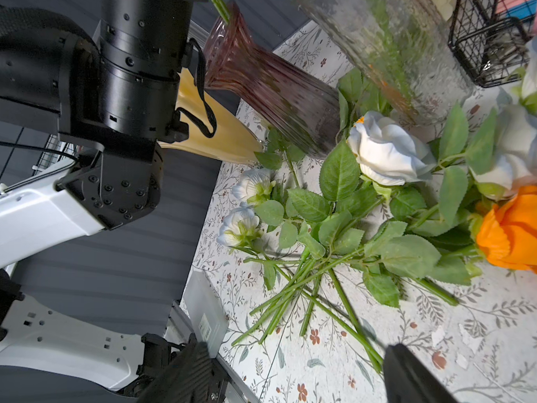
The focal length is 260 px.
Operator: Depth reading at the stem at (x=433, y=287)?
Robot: 24.5 centimeters.
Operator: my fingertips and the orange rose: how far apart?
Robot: 16.6 centimeters.
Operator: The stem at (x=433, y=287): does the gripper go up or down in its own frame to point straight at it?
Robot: Down.
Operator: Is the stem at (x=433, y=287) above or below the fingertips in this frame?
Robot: Above.
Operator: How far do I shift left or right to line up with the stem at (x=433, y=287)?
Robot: 12.4 centimeters to the right.
